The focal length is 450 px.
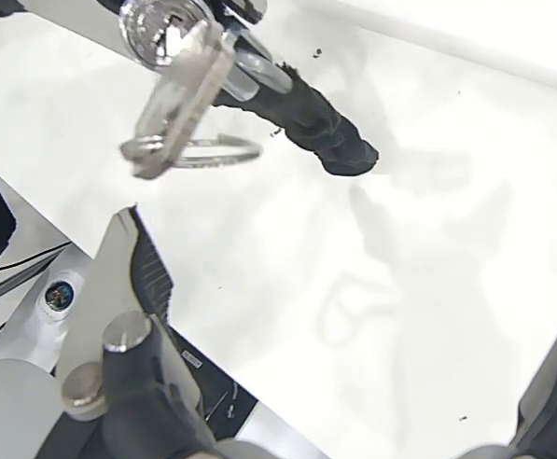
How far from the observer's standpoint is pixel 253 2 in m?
0.117

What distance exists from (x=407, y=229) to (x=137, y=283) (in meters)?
0.310

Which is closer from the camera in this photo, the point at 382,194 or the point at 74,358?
the point at 74,358

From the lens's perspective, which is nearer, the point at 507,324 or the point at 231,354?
the point at 507,324

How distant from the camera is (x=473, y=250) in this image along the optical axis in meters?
0.371

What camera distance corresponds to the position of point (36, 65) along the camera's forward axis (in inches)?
19.24

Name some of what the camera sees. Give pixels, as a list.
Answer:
- key ring (221, 151)

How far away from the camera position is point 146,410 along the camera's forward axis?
78 mm

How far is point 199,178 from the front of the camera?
447mm

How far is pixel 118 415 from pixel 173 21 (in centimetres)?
8.0

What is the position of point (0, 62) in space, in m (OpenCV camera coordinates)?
(-0.286, -0.173, 0.502)

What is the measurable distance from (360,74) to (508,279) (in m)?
0.228

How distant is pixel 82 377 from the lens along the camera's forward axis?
0.093m

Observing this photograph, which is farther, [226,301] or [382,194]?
[226,301]

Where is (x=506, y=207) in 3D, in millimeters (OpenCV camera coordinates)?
(194, -18, 358)

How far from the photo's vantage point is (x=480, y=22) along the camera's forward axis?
321 mm

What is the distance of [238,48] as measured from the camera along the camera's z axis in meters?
0.119

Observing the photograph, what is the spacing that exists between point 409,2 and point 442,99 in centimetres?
8.8
